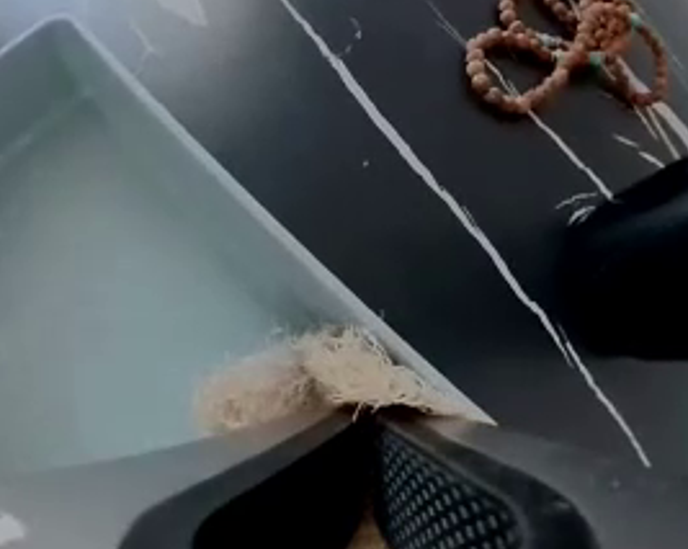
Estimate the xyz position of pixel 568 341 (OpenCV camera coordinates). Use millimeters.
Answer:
(88, 29, 141)

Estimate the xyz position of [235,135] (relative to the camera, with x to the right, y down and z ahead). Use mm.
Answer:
(-40, -50, 135)

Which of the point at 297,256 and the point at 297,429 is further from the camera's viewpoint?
the point at 297,256

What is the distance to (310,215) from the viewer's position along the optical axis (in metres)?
0.134

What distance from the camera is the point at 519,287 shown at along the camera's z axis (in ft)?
0.465

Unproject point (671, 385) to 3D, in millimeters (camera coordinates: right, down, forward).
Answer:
(149, 56, 146)

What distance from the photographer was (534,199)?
5.93 inches

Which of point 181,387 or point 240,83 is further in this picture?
point 240,83

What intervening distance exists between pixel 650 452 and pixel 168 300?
201mm

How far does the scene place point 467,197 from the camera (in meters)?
0.145

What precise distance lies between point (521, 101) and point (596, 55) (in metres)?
0.067

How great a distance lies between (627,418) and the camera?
5.49 inches

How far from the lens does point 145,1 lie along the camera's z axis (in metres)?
0.139

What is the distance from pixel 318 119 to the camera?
14.1 centimetres

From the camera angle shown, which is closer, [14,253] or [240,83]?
[14,253]

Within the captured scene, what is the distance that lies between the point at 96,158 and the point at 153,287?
0.052 meters

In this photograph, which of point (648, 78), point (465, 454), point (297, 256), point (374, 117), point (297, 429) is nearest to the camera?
point (465, 454)

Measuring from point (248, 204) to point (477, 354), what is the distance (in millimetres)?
94

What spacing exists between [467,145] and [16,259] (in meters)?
0.174

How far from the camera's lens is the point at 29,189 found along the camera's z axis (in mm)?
116

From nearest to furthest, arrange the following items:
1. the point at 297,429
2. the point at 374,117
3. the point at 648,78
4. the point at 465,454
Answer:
the point at 465,454 < the point at 297,429 < the point at 374,117 < the point at 648,78

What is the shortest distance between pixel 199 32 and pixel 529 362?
188 millimetres

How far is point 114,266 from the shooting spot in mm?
118
